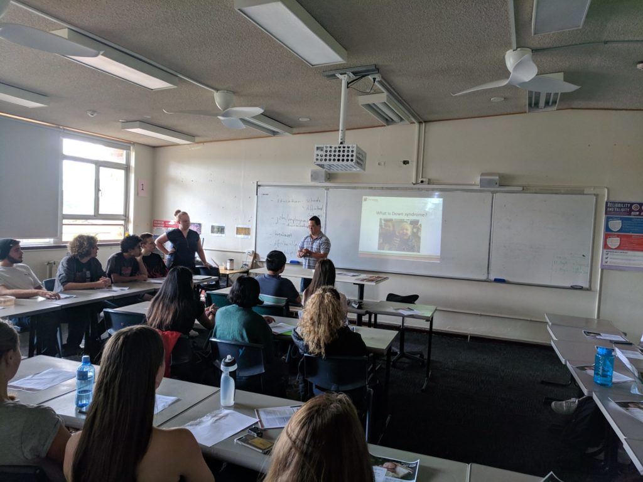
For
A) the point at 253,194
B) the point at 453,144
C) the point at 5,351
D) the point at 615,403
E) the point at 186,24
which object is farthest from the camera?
the point at 253,194

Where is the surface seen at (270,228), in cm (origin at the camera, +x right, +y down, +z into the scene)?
(-85, -20, 691)

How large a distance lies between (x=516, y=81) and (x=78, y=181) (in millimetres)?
6654

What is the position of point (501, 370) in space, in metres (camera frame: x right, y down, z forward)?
(1.96, 1.41, 4.52)

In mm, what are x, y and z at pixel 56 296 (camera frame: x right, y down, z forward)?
(-2417, 508, 3787)

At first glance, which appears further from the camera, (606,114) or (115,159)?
(115,159)

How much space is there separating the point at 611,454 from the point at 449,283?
348 centimetres

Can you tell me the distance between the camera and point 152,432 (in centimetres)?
122

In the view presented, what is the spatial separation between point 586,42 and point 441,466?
332 centimetres

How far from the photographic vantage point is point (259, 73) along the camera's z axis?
4023 mm

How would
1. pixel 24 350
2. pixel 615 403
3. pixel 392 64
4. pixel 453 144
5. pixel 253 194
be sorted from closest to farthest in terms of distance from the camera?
pixel 615 403 < pixel 392 64 < pixel 24 350 < pixel 453 144 < pixel 253 194

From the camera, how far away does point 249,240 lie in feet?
23.4

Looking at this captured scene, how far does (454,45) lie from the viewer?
3.31 m

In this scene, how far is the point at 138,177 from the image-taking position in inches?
304

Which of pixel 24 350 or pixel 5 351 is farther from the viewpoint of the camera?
pixel 24 350

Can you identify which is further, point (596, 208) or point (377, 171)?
point (377, 171)

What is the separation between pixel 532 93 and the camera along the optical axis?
4391 mm

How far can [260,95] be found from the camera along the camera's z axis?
4.75m

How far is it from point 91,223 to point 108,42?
4.59 meters

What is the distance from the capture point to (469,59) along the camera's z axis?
11.8 feet

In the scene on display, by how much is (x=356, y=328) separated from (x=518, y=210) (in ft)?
10.7

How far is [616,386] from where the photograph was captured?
89.0 inches

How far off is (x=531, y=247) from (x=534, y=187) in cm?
78
